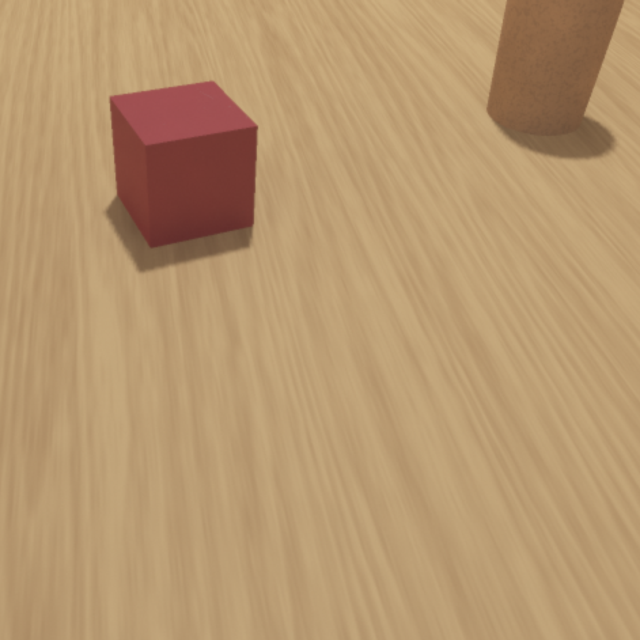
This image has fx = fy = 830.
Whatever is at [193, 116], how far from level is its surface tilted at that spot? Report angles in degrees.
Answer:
0
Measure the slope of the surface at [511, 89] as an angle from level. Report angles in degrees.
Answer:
88
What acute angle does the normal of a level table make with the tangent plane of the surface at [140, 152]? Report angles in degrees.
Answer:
0
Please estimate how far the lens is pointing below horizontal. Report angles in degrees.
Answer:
39
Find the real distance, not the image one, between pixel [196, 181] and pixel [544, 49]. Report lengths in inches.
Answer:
7.0
